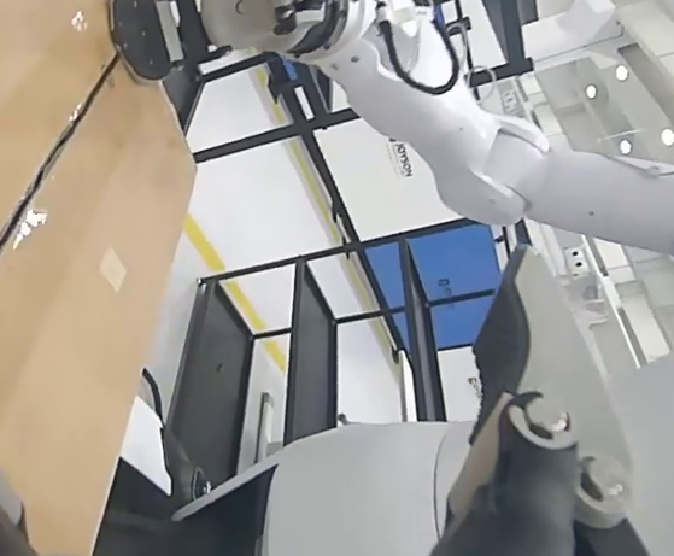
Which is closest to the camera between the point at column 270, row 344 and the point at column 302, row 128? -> Between the point at column 302, row 128 and the point at column 270, row 344, the nearer to the camera turns out to be the point at column 302, row 128.
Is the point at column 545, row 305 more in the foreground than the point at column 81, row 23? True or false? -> true
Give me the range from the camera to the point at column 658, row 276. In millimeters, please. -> The depth of the point at column 658, row 276 is 5077 millimeters.
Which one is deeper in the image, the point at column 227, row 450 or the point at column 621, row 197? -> Of the point at column 621, row 197 and the point at column 227, row 450, the more remote from the camera is the point at column 227, row 450.
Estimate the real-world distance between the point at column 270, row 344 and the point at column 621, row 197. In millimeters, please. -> Straight-line distance, the point at column 270, row 344 to the point at column 621, row 197: 1858 millimeters.
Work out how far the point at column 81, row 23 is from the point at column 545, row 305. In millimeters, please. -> The Euclidean distance from the point at column 81, row 23 to the point at column 545, row 305 measures 299 millimeters.
